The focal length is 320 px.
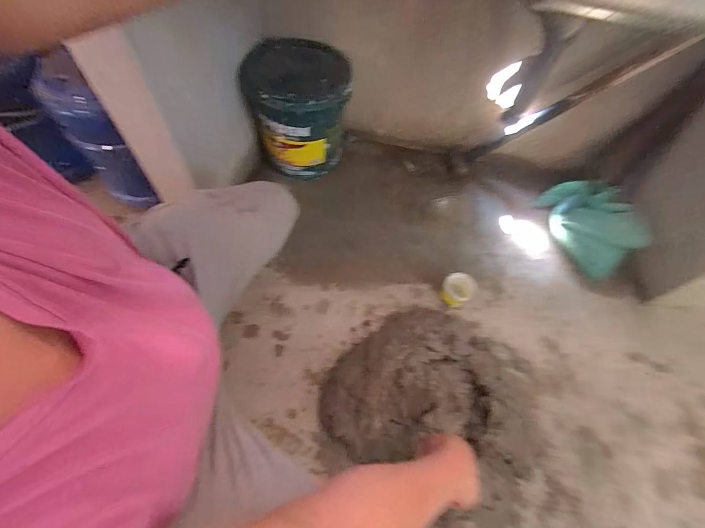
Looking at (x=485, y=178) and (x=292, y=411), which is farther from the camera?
(x=485, y=178)

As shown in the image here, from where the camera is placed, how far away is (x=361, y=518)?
1.101 ft

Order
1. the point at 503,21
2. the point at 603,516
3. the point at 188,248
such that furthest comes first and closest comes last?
the point at 503,21 → the point at 603,516 → the point at 188,248

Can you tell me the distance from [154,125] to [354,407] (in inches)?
30.38

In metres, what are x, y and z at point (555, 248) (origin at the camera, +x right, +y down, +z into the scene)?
(0.671, -0.051, 1.056)

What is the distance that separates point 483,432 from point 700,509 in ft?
1.664

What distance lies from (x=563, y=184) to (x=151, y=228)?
1208mm

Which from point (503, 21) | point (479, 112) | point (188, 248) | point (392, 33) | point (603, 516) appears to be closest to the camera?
point (188, 248)

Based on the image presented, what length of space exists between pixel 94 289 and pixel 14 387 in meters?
0.079

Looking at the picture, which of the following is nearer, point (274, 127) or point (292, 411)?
point (292, 411)

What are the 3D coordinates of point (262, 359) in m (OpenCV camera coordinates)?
(-0.228, 0.240, 0.807)

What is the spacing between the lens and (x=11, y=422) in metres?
0.151

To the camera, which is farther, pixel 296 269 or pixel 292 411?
pixel 296 269

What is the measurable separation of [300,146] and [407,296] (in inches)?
22.37

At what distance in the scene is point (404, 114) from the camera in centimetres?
121.2

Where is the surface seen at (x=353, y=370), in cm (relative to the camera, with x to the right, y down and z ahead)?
(0.3, 25.7, 77.3)

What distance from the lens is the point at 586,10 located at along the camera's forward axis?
495 millimetres

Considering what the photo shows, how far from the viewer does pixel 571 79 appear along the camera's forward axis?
3.156ft

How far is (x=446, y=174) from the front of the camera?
1.222 meters

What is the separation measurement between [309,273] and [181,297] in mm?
610

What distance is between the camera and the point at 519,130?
107.5 centimetres

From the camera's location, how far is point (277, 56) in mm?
926

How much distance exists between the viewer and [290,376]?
79.0 cm
